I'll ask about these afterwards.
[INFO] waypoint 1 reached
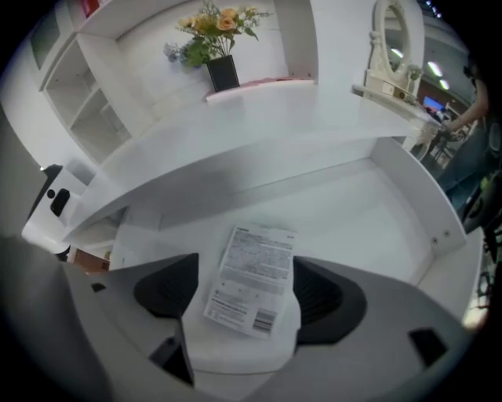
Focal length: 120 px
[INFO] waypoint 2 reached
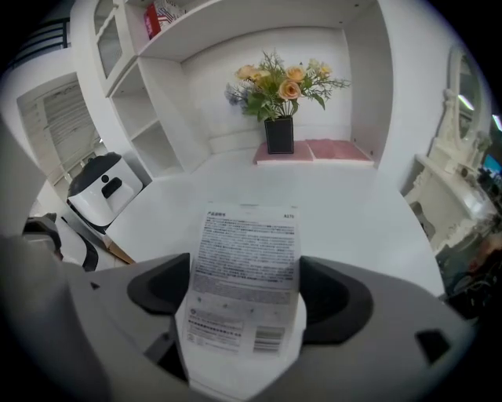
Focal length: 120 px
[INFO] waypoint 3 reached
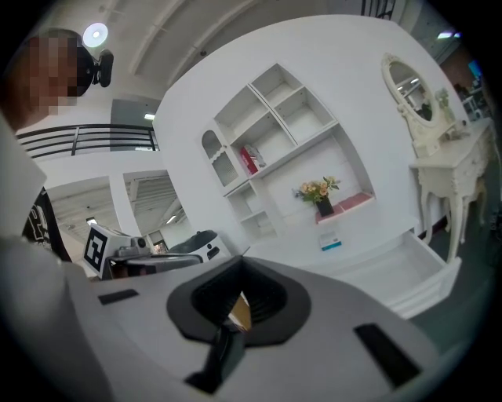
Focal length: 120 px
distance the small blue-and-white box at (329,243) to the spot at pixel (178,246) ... 49 inches
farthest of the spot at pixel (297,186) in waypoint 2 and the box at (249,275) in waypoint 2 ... the spot at pixel (297,186) in waypoint 2
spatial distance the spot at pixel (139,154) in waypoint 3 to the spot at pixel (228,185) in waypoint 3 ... 77 inches
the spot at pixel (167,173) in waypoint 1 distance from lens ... 5 inches
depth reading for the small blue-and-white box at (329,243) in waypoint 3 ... 18 inches
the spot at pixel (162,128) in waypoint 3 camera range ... 69 inches
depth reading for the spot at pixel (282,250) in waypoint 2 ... 4 inches
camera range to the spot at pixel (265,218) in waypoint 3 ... 46 inches
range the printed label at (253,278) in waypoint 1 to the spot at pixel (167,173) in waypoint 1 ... 7 inches
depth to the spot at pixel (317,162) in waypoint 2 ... 13 inches
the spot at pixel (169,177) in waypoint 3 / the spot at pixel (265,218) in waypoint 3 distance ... 101 inches
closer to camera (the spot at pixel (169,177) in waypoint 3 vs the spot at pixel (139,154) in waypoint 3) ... the spot at pixel (139,154) in waypoint 3
